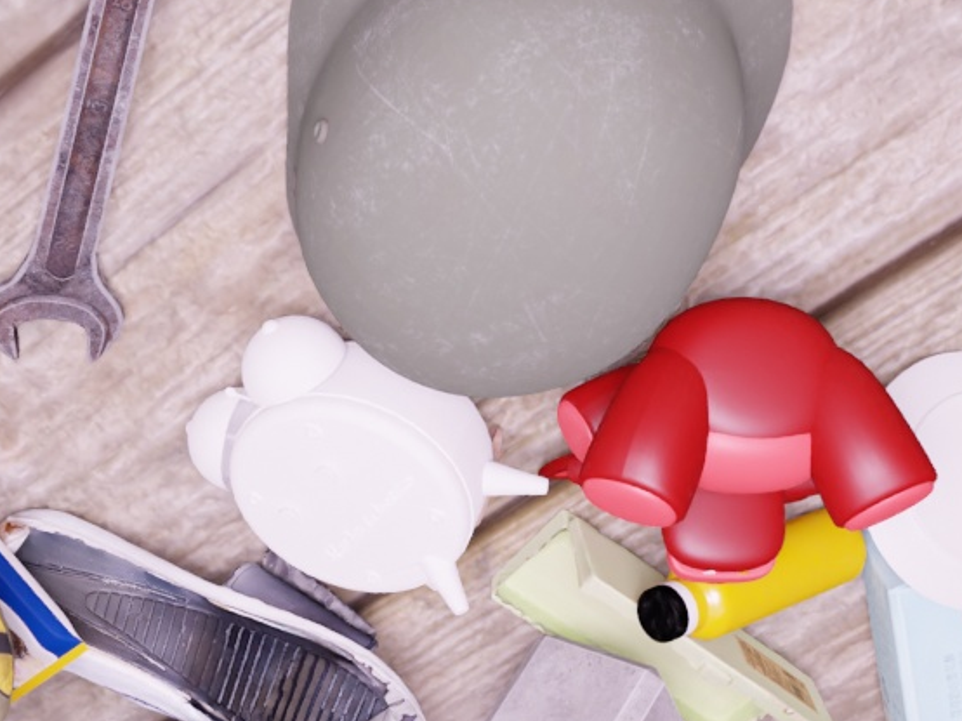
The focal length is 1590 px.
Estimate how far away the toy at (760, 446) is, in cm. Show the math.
Edges: (621, 519), (854, 355)
Real span ≈ 13.7 cm
Apparent span = √((854 - 621)² + (519 - 355)²) = 285 px
Distance from the camera = focal length × real span / apparent span = 1590 × 13.7 / 285 = 76.4 cm
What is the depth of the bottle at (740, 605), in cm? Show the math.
Edges: (643, 631), (863, 533)
Real span ≈ 12.5 cm
Apparent span = √((863 - 643)² + (631 - 533)²) = 241 px
Distance from the camera = focal length × real span / apparent span = 1590 × 12.5 / 241 = 82.5 cm
